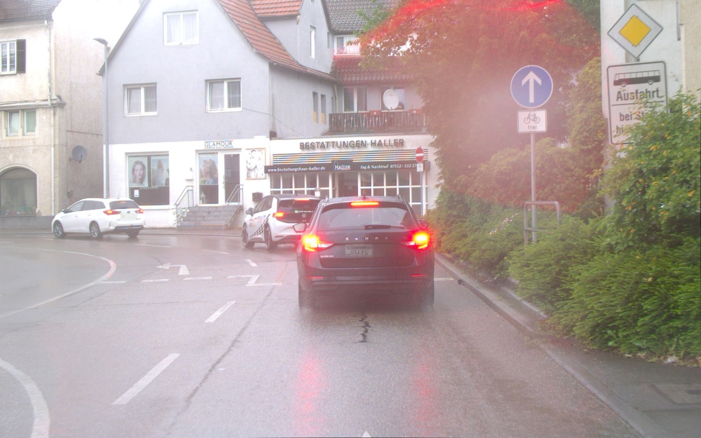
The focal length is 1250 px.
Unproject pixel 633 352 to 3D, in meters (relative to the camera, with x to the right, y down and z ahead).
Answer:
(2.58, 1.24, 11.29)

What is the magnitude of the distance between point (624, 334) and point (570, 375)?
1086 mm

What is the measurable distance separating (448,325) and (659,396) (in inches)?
218

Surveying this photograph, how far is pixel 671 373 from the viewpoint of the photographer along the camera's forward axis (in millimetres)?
10700

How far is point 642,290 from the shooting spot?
11.3 m

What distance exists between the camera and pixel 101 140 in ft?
190

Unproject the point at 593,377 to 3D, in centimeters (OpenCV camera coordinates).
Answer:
(203, 134, 1035)

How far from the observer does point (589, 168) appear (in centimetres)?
2171

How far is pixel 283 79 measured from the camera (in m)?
51.6

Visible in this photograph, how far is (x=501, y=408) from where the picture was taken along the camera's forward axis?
9111 mm

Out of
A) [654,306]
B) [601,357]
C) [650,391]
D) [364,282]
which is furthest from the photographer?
[364,282]

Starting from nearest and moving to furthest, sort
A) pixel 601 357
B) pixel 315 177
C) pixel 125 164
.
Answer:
pixel 601 357 → pixel 315 177 → pixel 125 164

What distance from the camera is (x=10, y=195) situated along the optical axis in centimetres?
5626

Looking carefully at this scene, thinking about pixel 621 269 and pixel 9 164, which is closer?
pixel 621 269

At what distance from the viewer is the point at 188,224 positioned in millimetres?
52619

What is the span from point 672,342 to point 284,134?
41.2 metres

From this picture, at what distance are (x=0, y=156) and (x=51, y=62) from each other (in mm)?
4993

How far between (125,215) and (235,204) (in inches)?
324

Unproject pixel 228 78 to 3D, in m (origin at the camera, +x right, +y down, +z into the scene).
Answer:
(-4.97, -5.63, 51.93)

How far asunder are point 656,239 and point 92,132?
4758cm

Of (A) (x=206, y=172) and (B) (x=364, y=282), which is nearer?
(B) (x=364, y=282)

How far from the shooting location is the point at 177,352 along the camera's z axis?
12422mm
